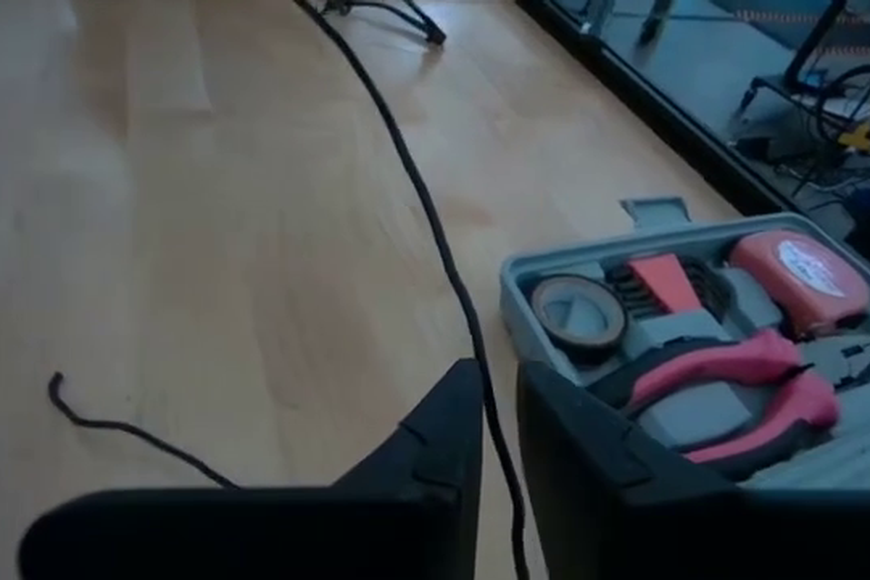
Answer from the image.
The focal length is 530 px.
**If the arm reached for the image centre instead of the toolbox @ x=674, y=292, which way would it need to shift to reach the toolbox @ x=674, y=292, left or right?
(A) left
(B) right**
(B) right

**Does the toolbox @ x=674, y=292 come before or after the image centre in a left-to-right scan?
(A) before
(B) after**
(B) after

